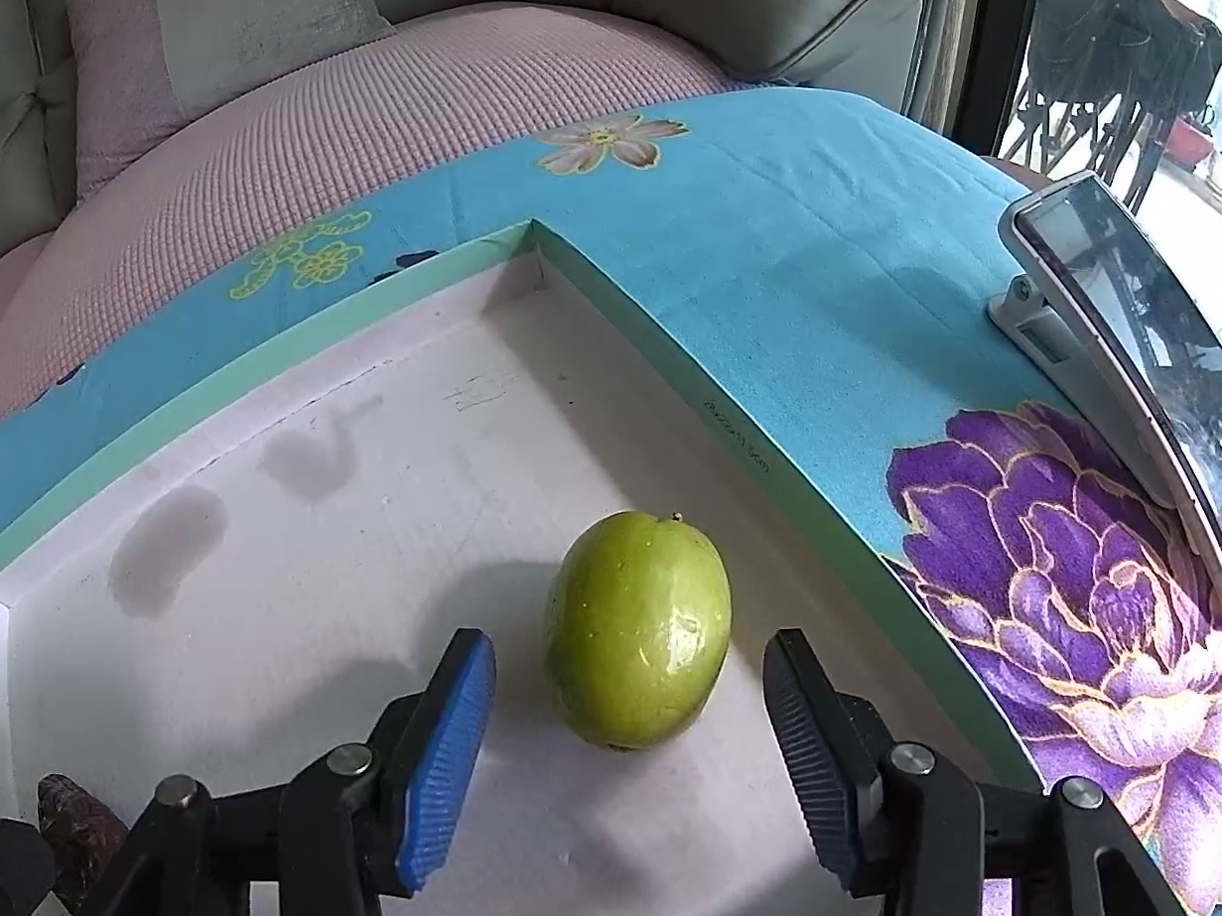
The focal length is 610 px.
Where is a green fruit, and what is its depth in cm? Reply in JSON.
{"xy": [638, 643], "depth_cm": 11.2}
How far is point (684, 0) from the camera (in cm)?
38.4
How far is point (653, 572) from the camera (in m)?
0.118
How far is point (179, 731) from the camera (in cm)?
13.5
